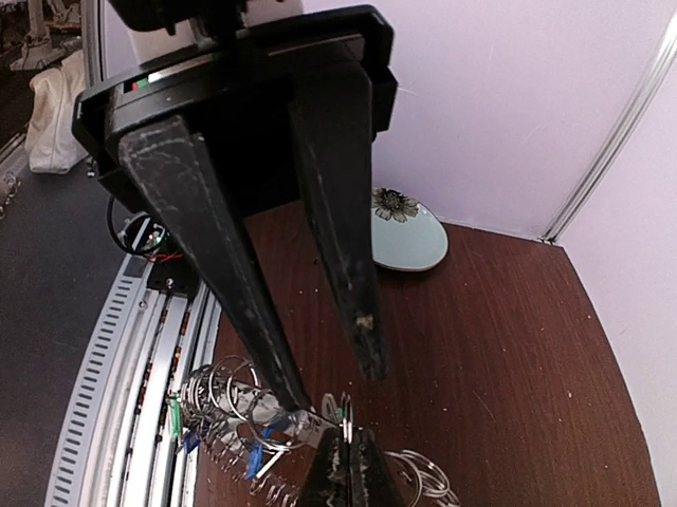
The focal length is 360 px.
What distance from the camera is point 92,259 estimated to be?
0.424m

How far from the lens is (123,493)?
252mm

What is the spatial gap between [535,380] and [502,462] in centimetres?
14.9

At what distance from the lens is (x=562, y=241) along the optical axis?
0.757 meters

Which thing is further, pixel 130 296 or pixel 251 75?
pixel 130 296

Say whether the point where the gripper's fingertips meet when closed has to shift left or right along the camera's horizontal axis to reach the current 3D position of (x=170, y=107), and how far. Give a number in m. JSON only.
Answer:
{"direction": "left", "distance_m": 0.045}

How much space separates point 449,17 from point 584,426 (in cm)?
67.2

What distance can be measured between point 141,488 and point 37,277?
321 mm

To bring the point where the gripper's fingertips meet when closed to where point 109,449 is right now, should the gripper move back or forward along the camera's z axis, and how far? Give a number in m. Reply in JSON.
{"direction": "forward", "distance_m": 0.185}

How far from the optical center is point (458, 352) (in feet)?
1.560

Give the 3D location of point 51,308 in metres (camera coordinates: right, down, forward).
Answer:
(-0.379, 0.075, 0.355)

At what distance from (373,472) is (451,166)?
0.668m

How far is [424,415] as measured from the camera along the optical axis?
0.398m

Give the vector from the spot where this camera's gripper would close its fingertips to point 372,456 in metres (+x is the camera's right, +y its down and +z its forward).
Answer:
(0.005, -0.007, -0.018)

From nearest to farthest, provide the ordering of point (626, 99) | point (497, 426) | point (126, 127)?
point (126, 127) < point (497, 426) < point (626, 99)

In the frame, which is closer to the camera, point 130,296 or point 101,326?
point 101,326

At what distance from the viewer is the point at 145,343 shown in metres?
0.372

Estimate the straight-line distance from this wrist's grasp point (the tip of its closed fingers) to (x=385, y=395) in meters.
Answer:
0.341

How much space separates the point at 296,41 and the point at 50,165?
0.633 meters

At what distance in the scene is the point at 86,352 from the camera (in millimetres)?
338

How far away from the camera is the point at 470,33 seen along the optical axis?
1.583ft

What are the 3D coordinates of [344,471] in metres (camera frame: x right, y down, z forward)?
(0.000, 0.050, 0.071)

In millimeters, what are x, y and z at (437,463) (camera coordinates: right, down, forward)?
(109, 247, 358)

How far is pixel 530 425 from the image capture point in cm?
41.2

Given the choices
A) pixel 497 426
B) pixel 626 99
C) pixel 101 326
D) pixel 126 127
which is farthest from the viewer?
pixel 626 99

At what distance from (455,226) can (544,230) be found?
30.2 centimetres
